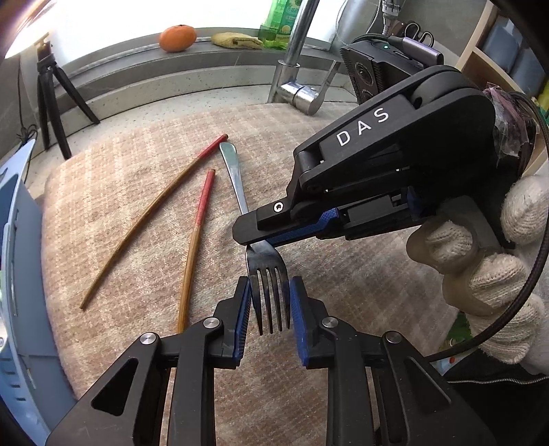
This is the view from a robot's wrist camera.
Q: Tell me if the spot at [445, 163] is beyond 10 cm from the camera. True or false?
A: False.
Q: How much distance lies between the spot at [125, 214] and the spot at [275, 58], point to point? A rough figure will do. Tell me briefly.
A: It comes to 44 cm.
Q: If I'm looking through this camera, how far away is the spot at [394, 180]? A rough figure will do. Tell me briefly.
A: Looks like 8 cm.
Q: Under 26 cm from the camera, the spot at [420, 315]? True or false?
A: True.
